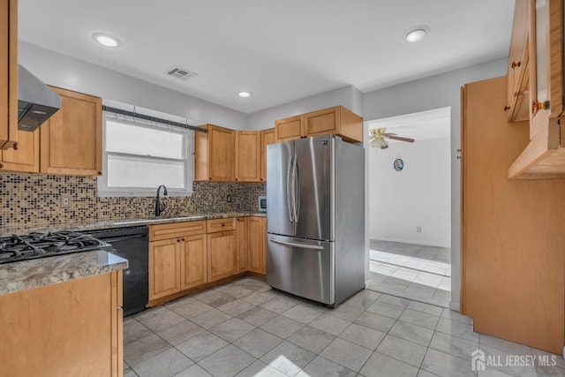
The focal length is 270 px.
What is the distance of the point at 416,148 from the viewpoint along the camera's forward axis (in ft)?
20.4

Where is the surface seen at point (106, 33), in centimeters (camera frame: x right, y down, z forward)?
(-153, -134, 231)

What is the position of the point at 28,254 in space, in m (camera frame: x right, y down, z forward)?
(-1.30, 0.34, 1.36)

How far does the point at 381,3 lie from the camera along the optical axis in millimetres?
1954

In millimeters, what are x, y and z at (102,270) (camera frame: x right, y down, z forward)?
(-840, 384, 1243)

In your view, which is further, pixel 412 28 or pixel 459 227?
pixel 459 227

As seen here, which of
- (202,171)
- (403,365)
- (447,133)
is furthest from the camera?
(447,133)

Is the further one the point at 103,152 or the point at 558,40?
the point at 103,152

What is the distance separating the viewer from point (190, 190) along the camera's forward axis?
3.84 metres

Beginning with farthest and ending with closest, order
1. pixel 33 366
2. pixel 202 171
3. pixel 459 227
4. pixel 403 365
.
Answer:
pixel 202 171 → pixel 459 227 → pixel 403 365 → pixel 33 366

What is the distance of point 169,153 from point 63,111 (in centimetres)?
132

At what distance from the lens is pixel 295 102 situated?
4.02 meters

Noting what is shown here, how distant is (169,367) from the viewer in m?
1.89

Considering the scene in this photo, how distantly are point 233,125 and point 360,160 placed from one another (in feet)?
7.25

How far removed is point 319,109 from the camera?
373cm

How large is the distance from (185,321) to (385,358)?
5.89 feet

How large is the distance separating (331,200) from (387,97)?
165 cm

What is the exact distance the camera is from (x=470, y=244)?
2.30 m

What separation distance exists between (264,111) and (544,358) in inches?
165

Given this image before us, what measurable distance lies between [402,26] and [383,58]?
0.51m

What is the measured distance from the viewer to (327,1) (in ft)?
6.35

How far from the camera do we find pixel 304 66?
2943mm

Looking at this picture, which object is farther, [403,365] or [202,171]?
[202,171]
